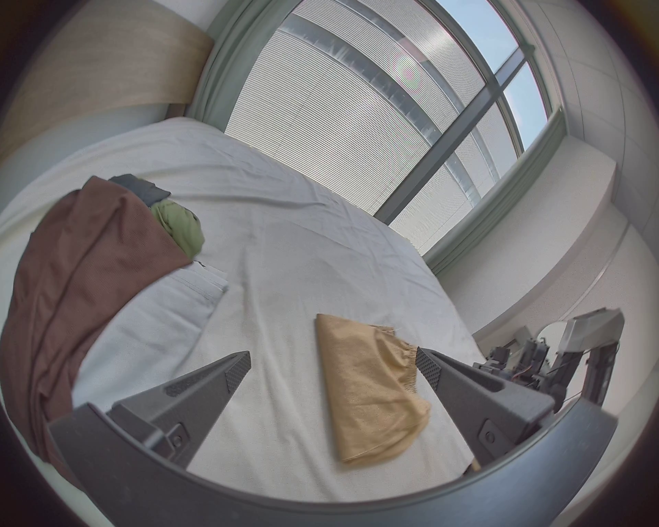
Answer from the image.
Prompt: Can you tell how far the spot at [486, 260] is from the camera?
Response: 150.2 cm

Prompt: What's the as-the-crow-flies distance from the spot at [255, 400] to the spot at [308, 370]?
Response: 9.8 cm

Prompt: How far does the camera sit from the spot at [337, 183]?
Response: 124.0 cm

Prompt: Estimate the camera's range to the spot at [415, 133].
Response: 105.8 cm

Prompt: Tell me the distance from the viewpoint to the spot at [202, 160].
Response: 46.7 cm

Prompt: From the camera's viewpoint, is the spot at [308, 370] closer in than the spot at [255, 400]?
Response: no

